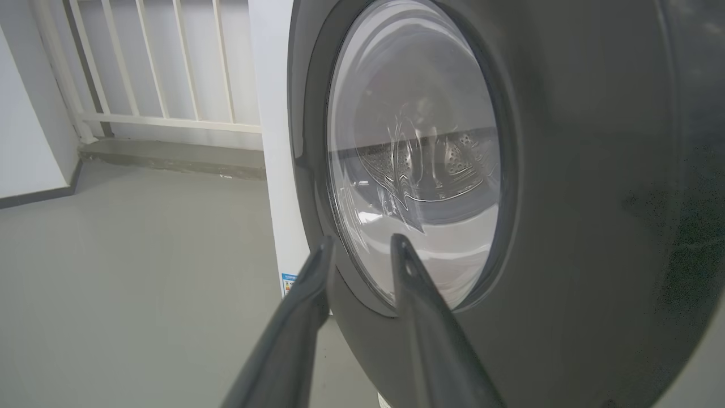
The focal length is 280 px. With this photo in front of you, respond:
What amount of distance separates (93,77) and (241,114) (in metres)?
0.707

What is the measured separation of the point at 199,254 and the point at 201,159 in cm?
59.2

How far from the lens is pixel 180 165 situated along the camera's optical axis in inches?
47.87

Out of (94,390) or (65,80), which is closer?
(94,390)

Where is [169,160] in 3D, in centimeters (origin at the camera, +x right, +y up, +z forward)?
(-86.8, 16.1, 121.2)

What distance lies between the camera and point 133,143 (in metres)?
1.307

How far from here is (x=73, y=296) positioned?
24.59 inches

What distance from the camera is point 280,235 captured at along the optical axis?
1.776ft

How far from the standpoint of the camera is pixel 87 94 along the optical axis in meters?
1.171

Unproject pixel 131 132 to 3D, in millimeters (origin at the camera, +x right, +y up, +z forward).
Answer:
(-1135, 312, 1304)

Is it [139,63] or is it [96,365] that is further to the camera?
[139,63]

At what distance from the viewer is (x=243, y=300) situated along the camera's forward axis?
0.667m

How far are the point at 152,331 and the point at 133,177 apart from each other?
0.951 m

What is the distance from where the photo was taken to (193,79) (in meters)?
1.108

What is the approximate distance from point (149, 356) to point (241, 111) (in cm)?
91.2

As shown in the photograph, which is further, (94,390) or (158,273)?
(158,273)

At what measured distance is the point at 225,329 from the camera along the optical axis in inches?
23.30
